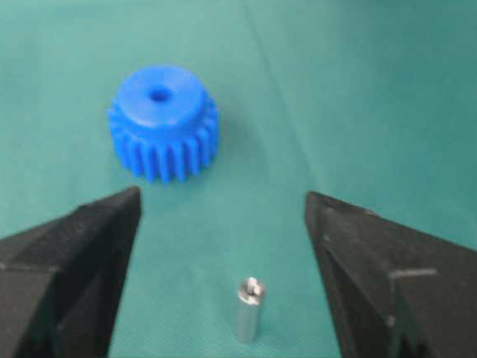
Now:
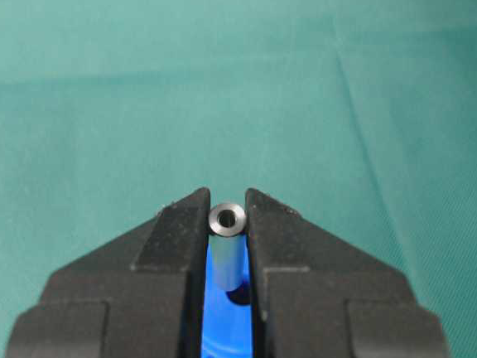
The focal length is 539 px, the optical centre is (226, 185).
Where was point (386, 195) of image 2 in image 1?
[274, 66]
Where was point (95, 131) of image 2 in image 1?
[54, 37]
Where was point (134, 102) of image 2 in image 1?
[84, 18]
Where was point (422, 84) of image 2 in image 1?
[304, 1]
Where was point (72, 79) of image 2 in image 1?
[36, 6]
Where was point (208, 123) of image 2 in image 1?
[141, 29]
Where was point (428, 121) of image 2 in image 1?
[307, 22]
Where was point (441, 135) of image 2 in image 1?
[316, 30]
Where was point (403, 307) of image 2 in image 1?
on the gripper
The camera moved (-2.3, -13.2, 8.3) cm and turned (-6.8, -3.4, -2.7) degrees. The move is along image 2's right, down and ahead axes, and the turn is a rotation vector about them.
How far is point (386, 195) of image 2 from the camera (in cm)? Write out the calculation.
In image 1: (274, 66)
Lens distortion: small
Without the rotation = (274, 66) rotated by (6.8, 3.4, 2.7) degrees = (316, -1)
Parallax in y = -1 − 195 = -196 px
Pixels from centre = -1 − 185 = -186 px
Depth = (focal length × move down − pixels from centre × move ahead) ÷ parallax = (539 × (-13.2) − (-186) × 8.3) ÷ (-196) = (-7114.8 − (-1543.8)) ÷ (-196) = -5571 ÷ (-196) = 28.4 cm
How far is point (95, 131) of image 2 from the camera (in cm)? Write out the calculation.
In image 1: (54, 37)
Lens distortion: small
Without the rotation = (54, 37) rotated by (6.8, 3.4, 2.7) degrees = (91, -39)
Parallax in y = -39 − 131 = -170 px
Pixels from centre = -39 − 185 = -224 px
Depth = (focal length × move down − pixels from centre × move ahead) ÷ parallax = (539 × (-13.2) − (-224) × 8.3) ÷ (-170) = (-7114.8 − (-1859.2)) ÷ (-170) = -5255.6 ÷ (-170) = 30.9 cm
